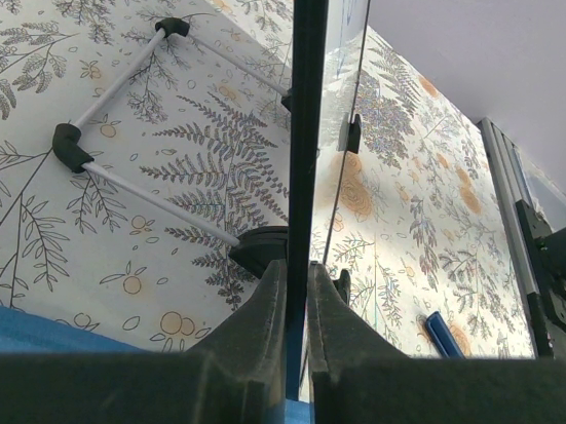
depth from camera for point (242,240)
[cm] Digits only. 24.8
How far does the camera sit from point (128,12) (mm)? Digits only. 315
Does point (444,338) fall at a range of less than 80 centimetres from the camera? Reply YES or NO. YES
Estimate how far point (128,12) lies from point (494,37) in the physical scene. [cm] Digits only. 57.4
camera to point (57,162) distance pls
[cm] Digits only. 21.7
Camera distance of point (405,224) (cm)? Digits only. 39.7
